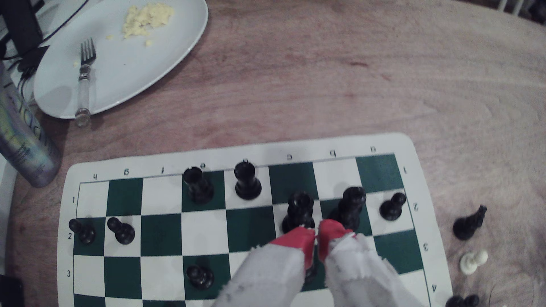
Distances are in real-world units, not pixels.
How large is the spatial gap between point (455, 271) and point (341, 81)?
0.218m

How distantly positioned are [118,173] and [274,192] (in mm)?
146

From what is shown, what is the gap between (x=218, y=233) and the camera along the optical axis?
0.863 ft

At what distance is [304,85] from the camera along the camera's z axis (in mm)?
344

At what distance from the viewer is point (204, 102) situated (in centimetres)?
33.3

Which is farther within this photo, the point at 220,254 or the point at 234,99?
the point at 234,99

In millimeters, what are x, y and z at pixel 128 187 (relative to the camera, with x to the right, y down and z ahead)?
(-140, 24, 282)

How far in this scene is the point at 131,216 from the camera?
26.8cm

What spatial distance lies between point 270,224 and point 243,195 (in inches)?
1.19

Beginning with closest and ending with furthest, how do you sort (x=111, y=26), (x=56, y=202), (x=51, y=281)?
1. (x=51, y=281)
2. (x=56, y=202)
3. (x=111, y=26)

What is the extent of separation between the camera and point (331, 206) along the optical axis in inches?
10.82

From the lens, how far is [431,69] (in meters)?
0.363

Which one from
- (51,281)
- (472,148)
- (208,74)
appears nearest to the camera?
(51,281)

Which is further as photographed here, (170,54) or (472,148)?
(170,54)

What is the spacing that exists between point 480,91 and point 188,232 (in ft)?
1.138

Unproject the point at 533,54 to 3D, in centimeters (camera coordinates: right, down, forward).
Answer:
(41.0, -17.8, 40.8)

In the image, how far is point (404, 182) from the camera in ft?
0.939

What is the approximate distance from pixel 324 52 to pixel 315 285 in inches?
9.74

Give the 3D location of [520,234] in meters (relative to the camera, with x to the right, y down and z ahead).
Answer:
(0.225, 0.072, 0.257)

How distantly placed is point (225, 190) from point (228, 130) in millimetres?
61

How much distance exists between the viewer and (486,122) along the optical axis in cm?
32.6

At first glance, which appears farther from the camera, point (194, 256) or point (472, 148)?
point (472, 148)

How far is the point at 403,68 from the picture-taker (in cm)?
36.1
